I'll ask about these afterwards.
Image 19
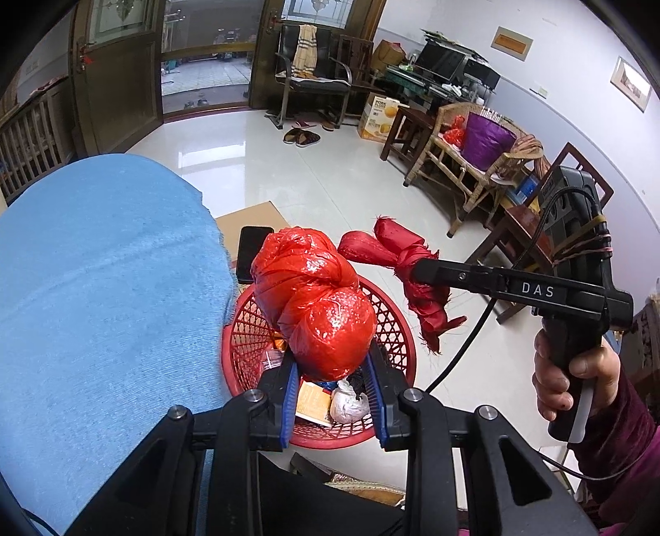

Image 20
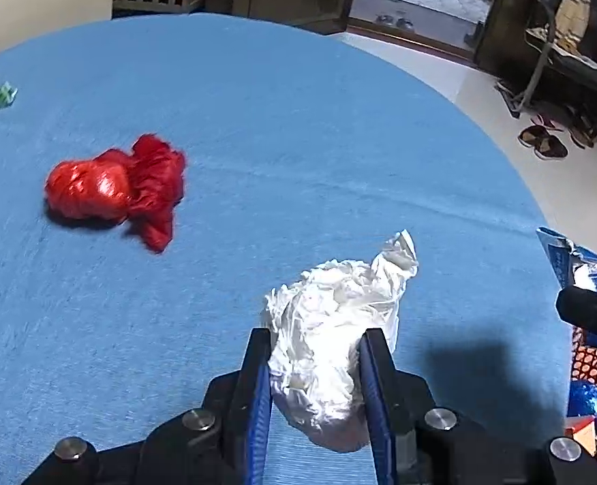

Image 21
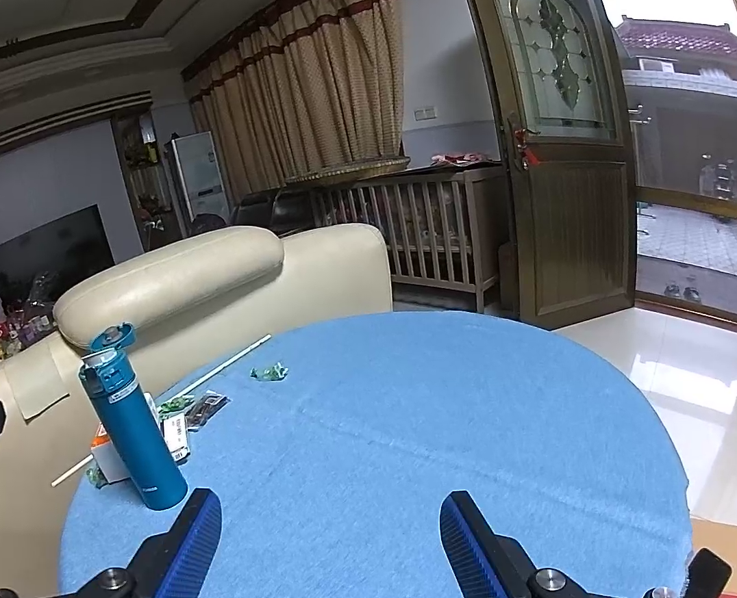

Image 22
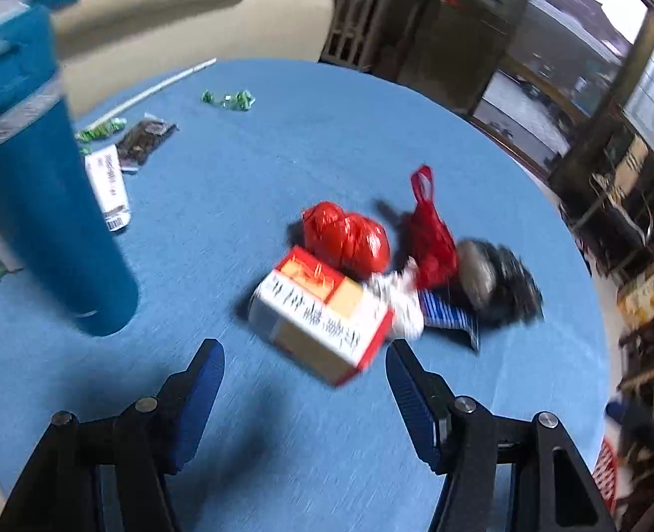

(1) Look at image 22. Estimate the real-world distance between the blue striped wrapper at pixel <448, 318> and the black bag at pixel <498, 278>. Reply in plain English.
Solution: 54 millimeters or so.
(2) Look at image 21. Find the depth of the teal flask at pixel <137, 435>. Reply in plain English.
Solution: It's about 408 millimeters away.
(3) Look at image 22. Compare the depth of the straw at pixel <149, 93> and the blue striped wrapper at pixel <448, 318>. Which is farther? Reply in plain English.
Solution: My answer is the straw.
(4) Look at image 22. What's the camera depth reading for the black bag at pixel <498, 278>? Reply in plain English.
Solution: It's 206 millimeters away.
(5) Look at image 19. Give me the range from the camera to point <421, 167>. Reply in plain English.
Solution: Looks like 1535 millimeters.
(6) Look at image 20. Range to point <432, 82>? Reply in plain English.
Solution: Maybe 2085 millimeters.
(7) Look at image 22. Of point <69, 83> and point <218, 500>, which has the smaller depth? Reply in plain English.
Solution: Point <218, 500> is closest.
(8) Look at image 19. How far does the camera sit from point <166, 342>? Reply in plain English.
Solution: Close to 214 millimeters.
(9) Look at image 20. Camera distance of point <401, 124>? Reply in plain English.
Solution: Somewhere near 489 millimeters.
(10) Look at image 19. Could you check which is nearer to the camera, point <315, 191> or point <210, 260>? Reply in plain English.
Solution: Point <210, 260> is closer.
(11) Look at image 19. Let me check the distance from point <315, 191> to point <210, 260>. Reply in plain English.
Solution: Close to 1214 millimeters.
